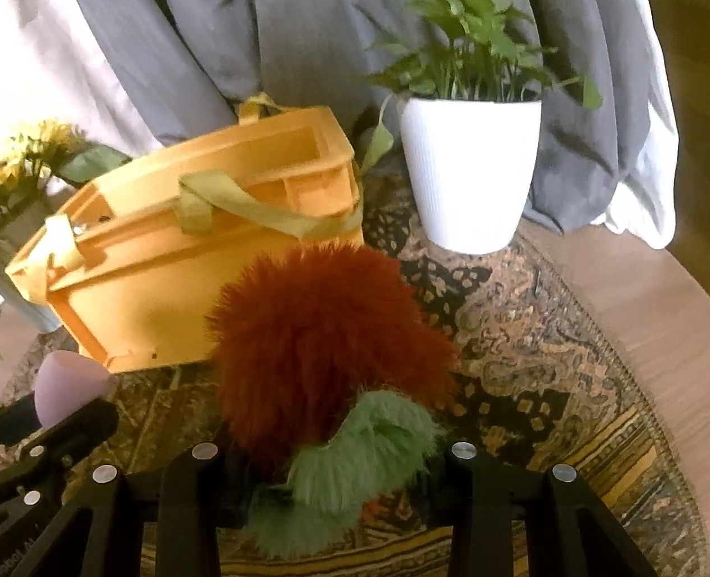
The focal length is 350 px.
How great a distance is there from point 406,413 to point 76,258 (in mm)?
226

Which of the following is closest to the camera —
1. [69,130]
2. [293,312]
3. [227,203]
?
[293,312]

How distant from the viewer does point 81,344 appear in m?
0.231

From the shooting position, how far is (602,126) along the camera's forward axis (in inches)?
9.94

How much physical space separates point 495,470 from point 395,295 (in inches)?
2.18

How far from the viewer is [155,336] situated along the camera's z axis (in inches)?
10.05

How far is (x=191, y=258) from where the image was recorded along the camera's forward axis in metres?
0.208

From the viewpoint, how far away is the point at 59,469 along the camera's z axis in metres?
0.082

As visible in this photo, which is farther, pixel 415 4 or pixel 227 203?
pixel 415 4

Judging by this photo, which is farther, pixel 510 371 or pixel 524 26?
pixel 524 26

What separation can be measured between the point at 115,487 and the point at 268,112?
36.1 cm

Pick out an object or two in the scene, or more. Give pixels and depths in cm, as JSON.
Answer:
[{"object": "white ribbed pot", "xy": [469, 171], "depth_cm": 27.2}, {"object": "leafy green plant", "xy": [474, 42], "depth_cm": 20.4}, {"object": "dark patterned cloth", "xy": [525, 374], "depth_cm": 22.2}]

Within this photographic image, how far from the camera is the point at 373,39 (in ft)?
1.212

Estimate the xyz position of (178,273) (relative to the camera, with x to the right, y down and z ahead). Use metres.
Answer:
(-0.120, -0.010, 0.216)

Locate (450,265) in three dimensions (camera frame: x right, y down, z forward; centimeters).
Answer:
(9.1, -2.2, 32.4)

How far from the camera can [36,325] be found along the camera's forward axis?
1.051 feet

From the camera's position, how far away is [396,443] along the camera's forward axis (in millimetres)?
70

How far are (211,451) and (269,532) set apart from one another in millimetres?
25
